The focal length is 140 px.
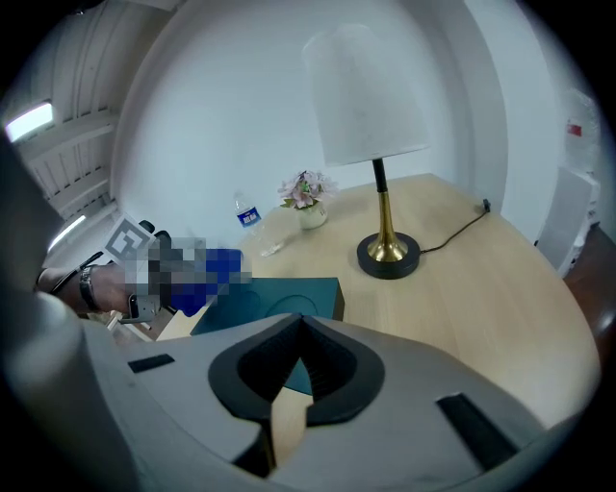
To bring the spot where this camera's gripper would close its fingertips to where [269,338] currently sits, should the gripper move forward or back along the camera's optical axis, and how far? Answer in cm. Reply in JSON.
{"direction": "back", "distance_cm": 4.1}

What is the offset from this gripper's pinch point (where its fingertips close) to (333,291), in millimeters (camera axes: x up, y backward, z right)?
(-14, -87, 47)

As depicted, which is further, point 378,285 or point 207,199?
point 207,199

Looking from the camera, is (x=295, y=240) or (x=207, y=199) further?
(x=207, y=199)

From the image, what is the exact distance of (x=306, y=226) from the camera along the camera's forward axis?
52.5 centimetres

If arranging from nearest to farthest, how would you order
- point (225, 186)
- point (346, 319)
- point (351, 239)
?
point (346, 319), point (351, 239), point (225, 186)

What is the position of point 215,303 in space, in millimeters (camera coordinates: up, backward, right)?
(-122, -253, -181)

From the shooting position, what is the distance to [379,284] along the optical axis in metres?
0.245

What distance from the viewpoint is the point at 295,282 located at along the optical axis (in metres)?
0.231

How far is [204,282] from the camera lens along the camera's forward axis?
0.726 feet

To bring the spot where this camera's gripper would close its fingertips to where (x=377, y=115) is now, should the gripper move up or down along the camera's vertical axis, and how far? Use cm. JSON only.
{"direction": "up", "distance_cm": 18.3}

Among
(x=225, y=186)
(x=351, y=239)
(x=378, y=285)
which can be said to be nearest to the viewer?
(x=378, y=285)

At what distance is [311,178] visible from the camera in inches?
17.06

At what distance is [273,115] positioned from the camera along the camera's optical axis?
64.5cm

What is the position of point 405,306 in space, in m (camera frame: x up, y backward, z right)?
(-0.101, -0.193, 0.161)

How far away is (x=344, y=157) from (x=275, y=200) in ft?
2.785

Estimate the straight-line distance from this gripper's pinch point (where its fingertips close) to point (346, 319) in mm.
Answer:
152

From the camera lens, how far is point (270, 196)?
3.088ft

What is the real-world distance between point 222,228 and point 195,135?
0.814 metres

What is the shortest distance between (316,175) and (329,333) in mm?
457

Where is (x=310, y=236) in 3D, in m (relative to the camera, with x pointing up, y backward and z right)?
(0.021, -0.482, 0.019)

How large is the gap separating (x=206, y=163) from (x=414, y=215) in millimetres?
1308

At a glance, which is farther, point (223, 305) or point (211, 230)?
point (211, 230)

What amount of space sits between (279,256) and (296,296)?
0.834ft

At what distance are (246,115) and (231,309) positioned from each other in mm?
1006

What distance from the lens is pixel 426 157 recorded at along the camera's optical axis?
564 mm

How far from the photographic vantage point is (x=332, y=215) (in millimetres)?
557
